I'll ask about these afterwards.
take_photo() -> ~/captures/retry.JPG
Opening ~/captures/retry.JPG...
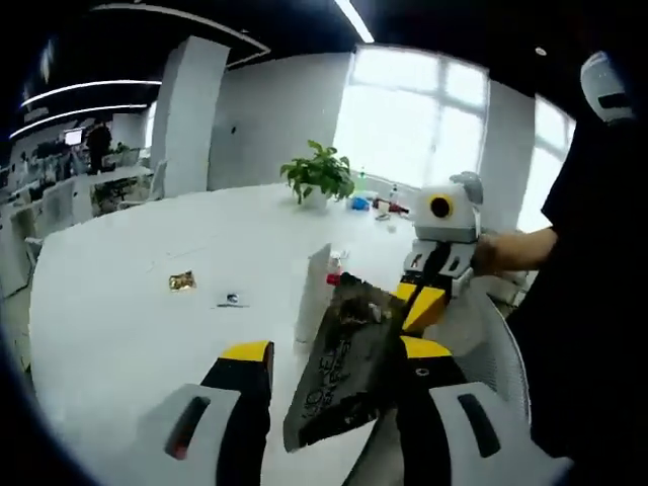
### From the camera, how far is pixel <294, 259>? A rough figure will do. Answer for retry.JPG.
0.61 m from the camera.

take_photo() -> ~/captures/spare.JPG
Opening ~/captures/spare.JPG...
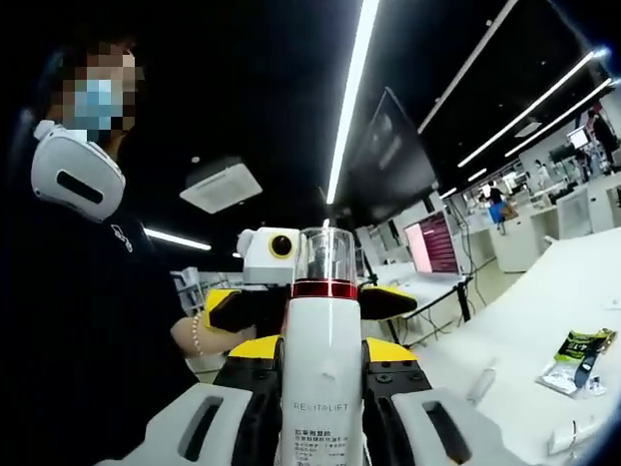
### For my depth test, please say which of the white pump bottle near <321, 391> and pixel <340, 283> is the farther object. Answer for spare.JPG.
Probably pixel <340, 283>.

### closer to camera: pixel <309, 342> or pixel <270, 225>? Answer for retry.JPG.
Pixel <309, 342> is the nearer one.

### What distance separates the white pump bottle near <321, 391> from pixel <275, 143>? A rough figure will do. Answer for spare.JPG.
About 2.88 m apart.

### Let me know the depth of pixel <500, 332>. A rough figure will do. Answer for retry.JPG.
Depth: 0.20 m.

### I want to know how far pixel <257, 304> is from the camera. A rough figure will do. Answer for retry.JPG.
The camera is 0.41 m from pixel <257, 304>.

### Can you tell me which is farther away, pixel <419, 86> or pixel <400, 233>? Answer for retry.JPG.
Pixel <419, 86> is farther.

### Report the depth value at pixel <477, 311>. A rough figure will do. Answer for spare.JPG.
Its depth is about 1.54 m.

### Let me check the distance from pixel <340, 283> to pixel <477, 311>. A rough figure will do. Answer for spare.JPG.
Roughly 2.35 m in a straight line.

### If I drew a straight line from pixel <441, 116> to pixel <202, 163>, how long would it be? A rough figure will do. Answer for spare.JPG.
3.76 m

